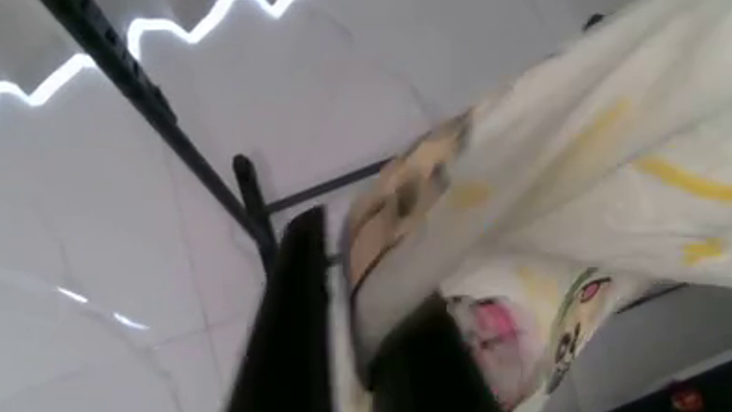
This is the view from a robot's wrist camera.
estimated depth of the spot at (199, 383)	41.1 in
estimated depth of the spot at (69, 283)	43.6 in
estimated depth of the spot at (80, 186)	46.0 in
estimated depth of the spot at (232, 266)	43.8 in
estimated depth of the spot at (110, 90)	48.7 in
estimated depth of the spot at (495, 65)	48.5 in
